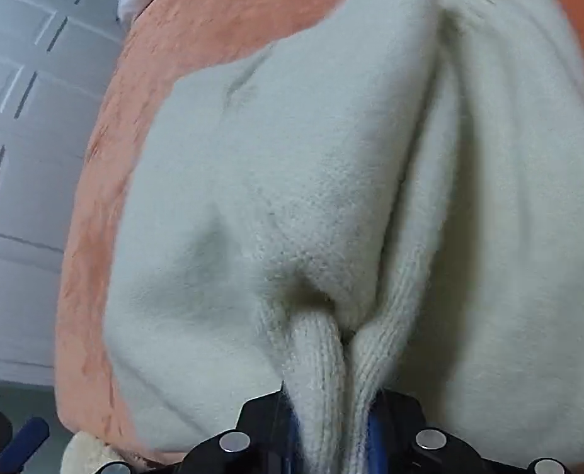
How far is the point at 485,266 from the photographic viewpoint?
0.114 m

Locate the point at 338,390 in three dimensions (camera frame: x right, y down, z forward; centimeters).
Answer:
(1.1, 3.7, 8.7)

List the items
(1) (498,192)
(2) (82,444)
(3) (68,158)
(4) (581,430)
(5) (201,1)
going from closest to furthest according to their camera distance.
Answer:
(4) (581,430) → (1) (498,192) → (2) (82,444) → (5) (201,1) → (3) (68,158)

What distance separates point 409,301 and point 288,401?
0.041m

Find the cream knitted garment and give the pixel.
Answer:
[325, 175]

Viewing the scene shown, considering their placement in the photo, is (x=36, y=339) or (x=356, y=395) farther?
(x=36, y=339)

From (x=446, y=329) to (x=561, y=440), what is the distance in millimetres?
55

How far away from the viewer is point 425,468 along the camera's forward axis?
0.066m

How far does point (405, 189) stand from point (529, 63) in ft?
0.290

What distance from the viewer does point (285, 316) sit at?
99 millimetres

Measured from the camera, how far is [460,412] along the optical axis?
10.6cm

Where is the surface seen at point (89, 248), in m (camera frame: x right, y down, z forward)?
(-0.288, 0.010, 0.500)

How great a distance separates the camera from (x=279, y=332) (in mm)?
98

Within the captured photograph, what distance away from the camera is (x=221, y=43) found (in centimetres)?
39.0

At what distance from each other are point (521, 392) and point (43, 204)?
1.466m

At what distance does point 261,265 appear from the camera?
0.318ft

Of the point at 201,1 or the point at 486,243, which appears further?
the point at 201,1

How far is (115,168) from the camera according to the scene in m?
0.513
